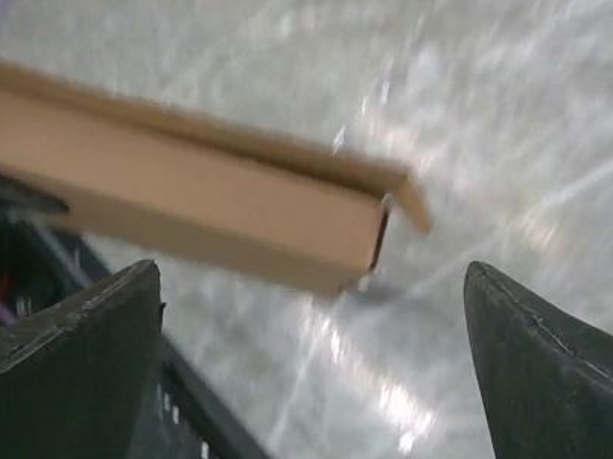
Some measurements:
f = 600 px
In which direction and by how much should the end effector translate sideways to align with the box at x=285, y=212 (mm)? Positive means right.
-15
